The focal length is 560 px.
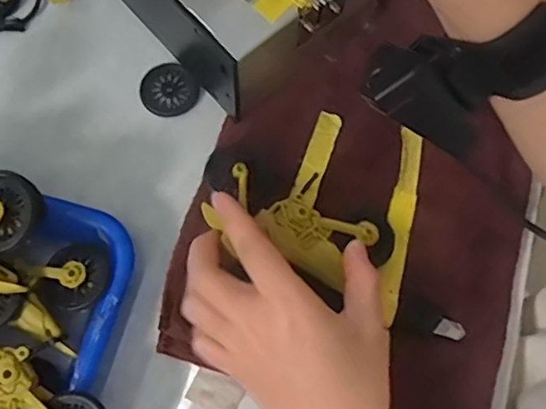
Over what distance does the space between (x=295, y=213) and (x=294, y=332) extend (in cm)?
8.1

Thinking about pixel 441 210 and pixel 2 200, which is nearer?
pixel 2 200

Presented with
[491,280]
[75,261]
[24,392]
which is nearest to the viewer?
[24,392]

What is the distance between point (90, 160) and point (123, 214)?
0.041 metres

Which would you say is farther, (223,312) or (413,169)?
(413,169)

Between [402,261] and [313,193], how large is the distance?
69mm

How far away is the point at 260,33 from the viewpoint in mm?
301

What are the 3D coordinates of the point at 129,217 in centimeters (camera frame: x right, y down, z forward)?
(-9.0, 0.8, 35.4)

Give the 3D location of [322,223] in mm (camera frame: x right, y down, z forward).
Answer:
(29, 11, 330)

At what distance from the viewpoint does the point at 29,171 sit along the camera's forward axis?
1.155ft

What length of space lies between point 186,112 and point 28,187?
0.118 m

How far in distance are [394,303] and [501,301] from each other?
68mm

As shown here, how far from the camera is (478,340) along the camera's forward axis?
1.094ft

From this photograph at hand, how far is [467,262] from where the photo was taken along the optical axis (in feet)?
1.158

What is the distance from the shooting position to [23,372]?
283mm

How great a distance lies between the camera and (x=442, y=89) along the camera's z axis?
0.269m

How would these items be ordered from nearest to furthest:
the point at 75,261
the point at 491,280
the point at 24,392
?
the point at 24,392 → the point at 75,261 → the point at 491,280

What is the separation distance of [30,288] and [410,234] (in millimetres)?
222

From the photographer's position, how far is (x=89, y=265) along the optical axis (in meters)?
0.316

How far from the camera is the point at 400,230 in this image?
0.349 m

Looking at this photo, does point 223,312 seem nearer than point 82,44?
Yes

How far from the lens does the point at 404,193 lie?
0.358 m

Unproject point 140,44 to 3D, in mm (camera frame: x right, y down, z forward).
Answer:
(-90, -108, 381)
